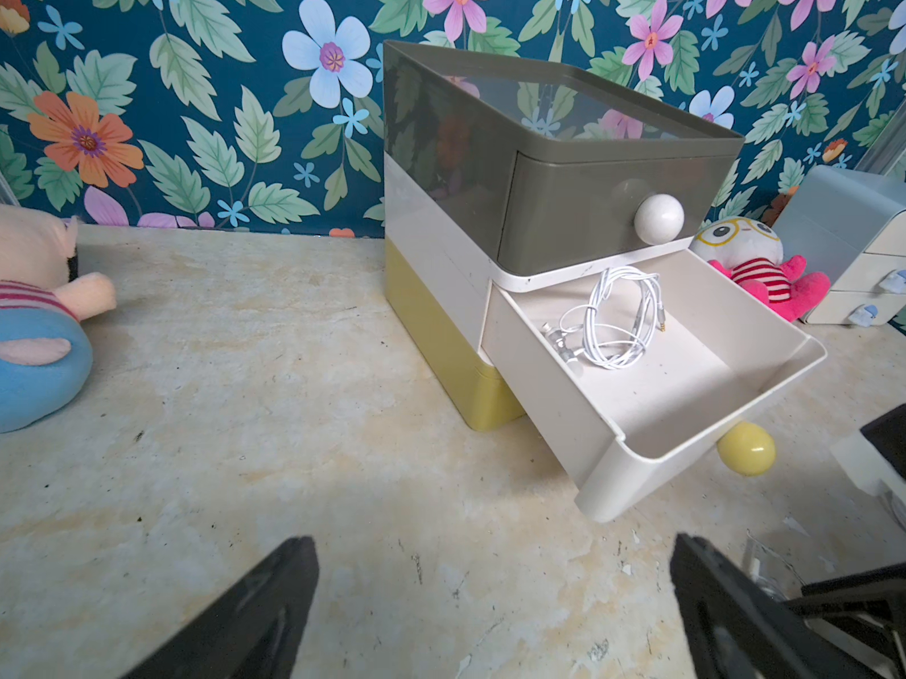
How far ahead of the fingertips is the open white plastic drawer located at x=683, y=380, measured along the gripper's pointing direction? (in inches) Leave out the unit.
6.6
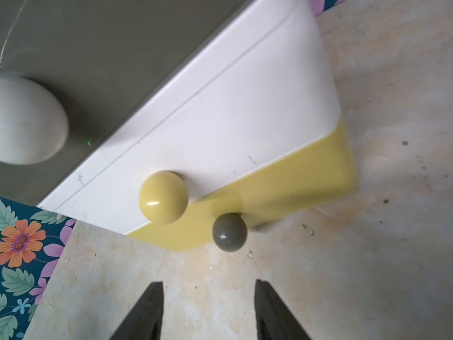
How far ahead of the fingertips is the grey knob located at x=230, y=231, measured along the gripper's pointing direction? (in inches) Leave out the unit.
2.3
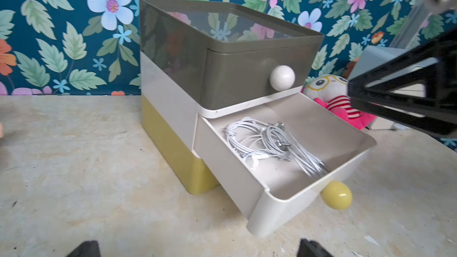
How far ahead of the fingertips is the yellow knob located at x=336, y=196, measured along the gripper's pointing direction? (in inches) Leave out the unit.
4.1
